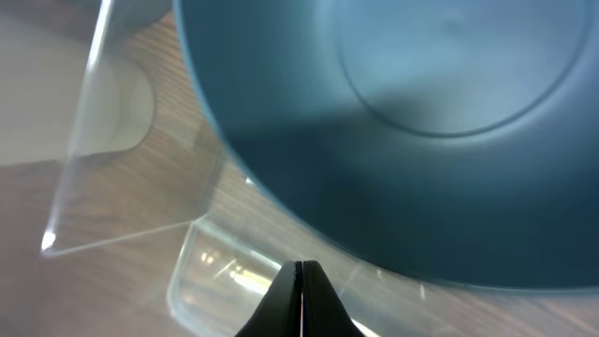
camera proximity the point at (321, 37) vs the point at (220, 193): the point at (321, 37)
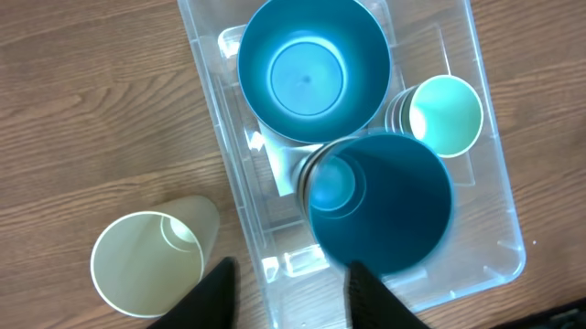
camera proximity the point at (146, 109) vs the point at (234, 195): the point at (234, 195)
